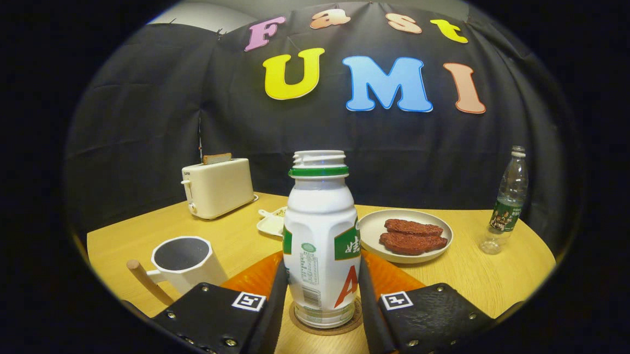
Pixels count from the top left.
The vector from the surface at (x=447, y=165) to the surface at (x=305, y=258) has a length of 25.8 inches.
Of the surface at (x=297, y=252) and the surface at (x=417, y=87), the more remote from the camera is the surface at (x=417, y=87).
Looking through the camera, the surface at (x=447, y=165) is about 20.6 inches away.
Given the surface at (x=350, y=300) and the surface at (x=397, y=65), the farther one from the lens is the surface at (x=397, y=65).
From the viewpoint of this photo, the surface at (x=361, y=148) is 24.2 inches away.
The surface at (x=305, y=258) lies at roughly 3.9 inches from the camera.
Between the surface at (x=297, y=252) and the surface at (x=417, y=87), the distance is 27.2 inches.
